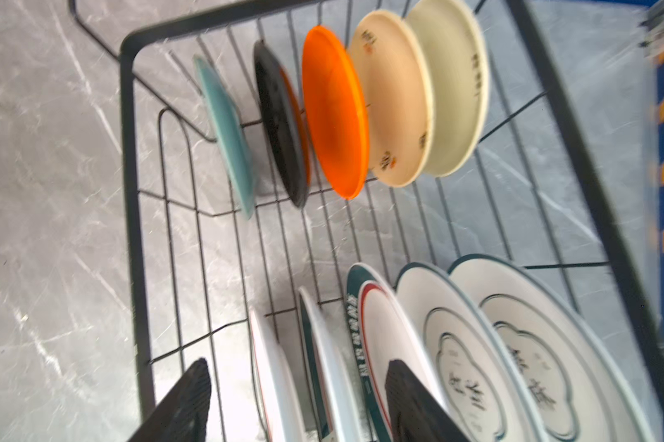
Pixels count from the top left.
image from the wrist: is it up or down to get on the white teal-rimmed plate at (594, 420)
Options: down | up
down
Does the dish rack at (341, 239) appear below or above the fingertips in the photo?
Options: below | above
above
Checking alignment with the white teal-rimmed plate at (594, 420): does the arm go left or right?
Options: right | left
right
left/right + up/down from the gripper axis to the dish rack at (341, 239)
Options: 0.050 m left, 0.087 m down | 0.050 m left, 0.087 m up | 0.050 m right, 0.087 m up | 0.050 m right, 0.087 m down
0.050 m right, 0.087 m down
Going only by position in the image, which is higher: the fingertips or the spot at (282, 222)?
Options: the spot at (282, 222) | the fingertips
the spot at (282, 222)
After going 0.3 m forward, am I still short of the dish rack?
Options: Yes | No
No
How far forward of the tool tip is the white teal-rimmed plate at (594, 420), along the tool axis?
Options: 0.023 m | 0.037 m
0.037 m
